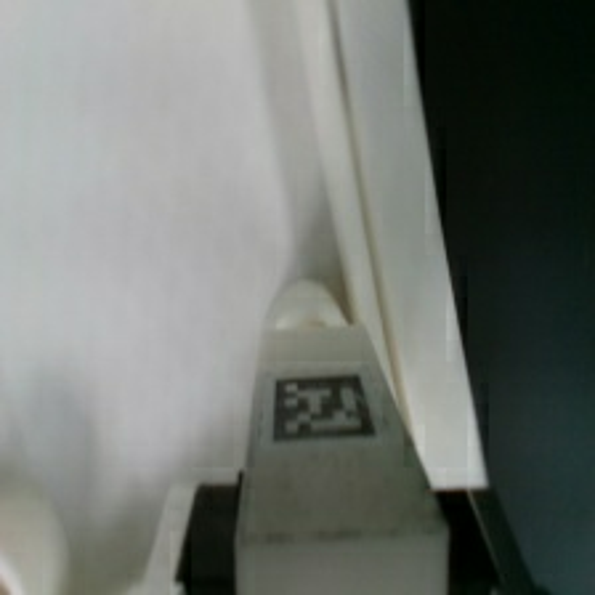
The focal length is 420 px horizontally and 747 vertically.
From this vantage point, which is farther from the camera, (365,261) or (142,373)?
(142,373)

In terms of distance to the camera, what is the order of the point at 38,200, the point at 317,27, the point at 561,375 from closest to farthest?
the point at 317,27
the point at 38,200
the point at 561,375

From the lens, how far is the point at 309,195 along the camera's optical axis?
15.1 centimetres

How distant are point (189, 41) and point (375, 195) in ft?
0.230

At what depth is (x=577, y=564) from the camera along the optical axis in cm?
17.6

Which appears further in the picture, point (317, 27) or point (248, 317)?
point (248, 317)

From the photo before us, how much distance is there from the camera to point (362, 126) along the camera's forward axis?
124 millimetres

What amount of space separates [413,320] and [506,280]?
5.3 centimetres

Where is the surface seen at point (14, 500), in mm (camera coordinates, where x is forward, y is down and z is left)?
(154, 43, 105)

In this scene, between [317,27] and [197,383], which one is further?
[197,383]

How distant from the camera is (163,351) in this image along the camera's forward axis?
15.2 cm

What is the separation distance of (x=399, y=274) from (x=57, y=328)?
0.119 m

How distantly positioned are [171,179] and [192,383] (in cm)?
4.2

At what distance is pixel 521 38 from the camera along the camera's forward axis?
0.153 m

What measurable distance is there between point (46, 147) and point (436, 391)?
5.42 inches

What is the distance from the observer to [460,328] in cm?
16.2

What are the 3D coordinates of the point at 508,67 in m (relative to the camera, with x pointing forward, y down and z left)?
(0.154, -0.046, -0.075)

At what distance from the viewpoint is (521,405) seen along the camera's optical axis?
16.7cm

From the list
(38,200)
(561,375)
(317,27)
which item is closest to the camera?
(317,27)

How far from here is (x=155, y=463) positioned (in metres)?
0.156

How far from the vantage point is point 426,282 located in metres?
0.130

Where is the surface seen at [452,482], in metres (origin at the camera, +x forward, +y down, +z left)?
(0.138, 0.035, -0.050)

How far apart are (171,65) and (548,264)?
5.73 inches
